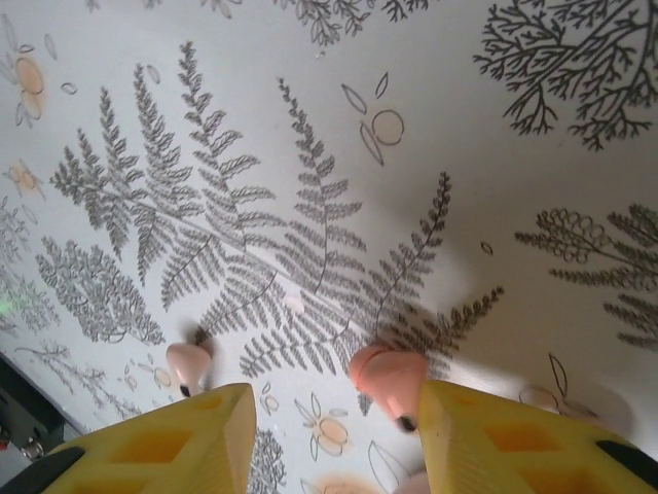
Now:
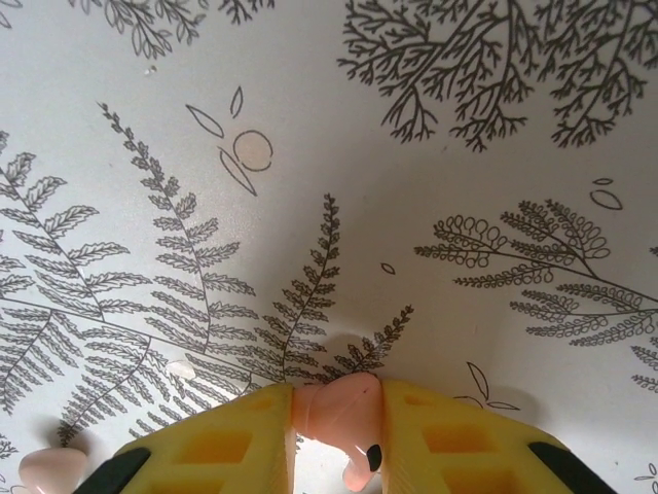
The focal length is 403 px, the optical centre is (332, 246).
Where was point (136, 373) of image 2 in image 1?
[259, 299]
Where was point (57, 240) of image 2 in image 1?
[226, 180]
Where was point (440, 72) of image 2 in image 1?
[568, 73]
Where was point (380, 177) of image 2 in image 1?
[494, 163]
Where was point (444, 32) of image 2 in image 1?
[578, 36]
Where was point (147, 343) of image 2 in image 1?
[273, 275]
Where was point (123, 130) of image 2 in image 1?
[291, 100]
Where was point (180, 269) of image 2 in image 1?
[310, 218]
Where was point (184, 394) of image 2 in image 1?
[292, 326]
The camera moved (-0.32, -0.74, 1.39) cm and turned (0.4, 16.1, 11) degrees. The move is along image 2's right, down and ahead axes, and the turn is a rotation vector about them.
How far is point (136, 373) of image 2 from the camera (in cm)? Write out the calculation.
In image 1: (259, 299)
Lens distortion: small
Corrected for the turn = (259, 299) rotated by (-0.4, -16.1, -11) degrees = (146, 333)
Shift in y = 333 − 373 = -40 px
Pixels from centre = 333 − 246 = 87 px
Depth = (focal length × move down − pixels from centre × move ahead) / shift = (403 × (-0.74) − 87 × 1.39) / (-40) = (-298.22 − 120.93) / (-40) = -419.15 / (-40) = 10.5 cm
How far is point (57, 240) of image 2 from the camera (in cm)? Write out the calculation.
In image 1: (226, 180)
Lens distortion: small
Corrected for the turn = (226, 180) rotated by (-0.4, -16.1, -11) degrees = (80, 211)
Shift in y = 211 − 240 = -29 px
Pixels from centre = 211 − 246 = -35 px
Depth = (focal length × move down − pixels from centre × move ahead) / shift = (403 × (-0.74) − (-35) × 1.39) / (-29) = (-298.22 − (-48.65)) / (-29) = -249.57 / (-29) = 8.6 cm
